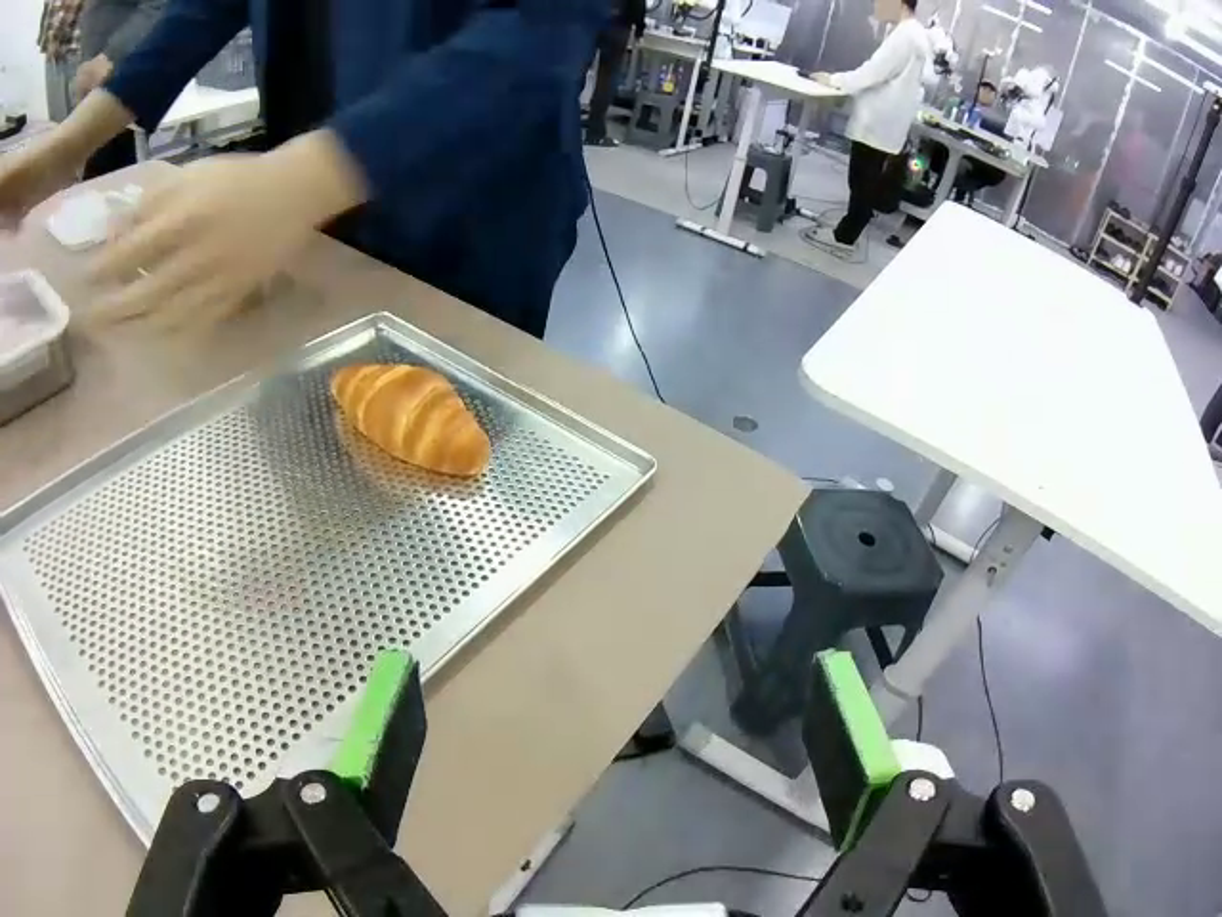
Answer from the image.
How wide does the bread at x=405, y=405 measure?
6.4 centimeters
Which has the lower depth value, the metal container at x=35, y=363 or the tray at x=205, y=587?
the tray
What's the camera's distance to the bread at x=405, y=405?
45.1 centimeters
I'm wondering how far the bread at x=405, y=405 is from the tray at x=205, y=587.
17.9 centimeters
